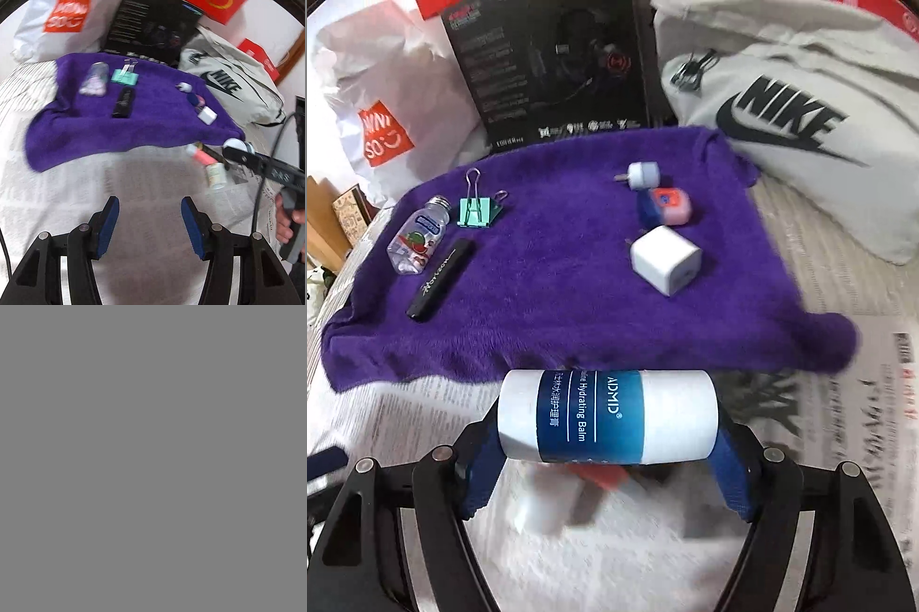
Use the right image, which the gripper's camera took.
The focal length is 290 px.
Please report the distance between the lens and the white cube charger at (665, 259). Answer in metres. 0.150 m
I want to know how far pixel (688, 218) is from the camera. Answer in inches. 7.5 in
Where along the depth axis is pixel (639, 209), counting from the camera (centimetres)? 19.6 cm
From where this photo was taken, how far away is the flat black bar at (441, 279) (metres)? 0.194 m
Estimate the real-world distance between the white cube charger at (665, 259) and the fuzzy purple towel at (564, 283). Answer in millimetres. 68 mm
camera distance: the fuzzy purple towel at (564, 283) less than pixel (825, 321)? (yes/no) No
